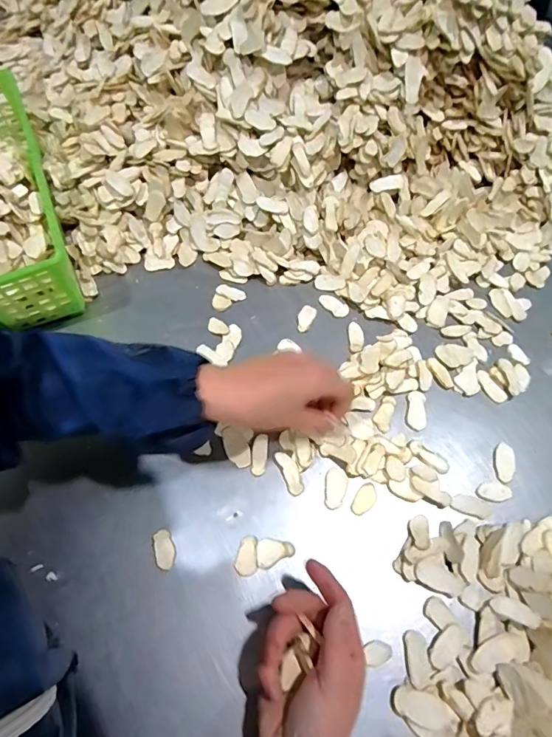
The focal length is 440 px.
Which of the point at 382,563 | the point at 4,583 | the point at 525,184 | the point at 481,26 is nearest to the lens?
the point at 4,583

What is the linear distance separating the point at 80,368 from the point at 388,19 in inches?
19.85

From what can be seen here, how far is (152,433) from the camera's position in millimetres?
340

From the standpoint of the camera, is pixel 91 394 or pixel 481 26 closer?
pixel 91 394

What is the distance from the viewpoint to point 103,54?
591 millimetres

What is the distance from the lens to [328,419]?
40.3 cm

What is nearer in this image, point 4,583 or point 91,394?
point 4,583

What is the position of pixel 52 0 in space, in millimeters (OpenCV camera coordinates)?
(-352, -578, 695)

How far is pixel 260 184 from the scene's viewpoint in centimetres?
56.0

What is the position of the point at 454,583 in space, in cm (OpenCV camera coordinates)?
(16.0, 19.3, 39.6)

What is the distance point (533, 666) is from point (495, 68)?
24.08 inches

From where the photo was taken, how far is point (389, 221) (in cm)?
57.0

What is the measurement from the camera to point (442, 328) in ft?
1.72

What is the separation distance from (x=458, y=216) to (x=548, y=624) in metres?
0.46

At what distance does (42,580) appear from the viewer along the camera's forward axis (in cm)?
39.3

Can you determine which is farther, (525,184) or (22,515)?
(525,184)

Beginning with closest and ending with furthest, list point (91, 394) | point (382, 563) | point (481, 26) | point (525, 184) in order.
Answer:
point (91, 394)
point (382, 563)
point (481, 26)
point (525, 184)

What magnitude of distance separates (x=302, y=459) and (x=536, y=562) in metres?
0.23

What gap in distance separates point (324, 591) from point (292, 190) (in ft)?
1.48

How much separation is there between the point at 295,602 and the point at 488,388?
309 mm

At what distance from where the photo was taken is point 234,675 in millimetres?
363

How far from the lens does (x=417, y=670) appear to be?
364 mm

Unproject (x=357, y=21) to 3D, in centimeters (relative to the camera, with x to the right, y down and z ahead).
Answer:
(9.0, -38.4, 48.9)
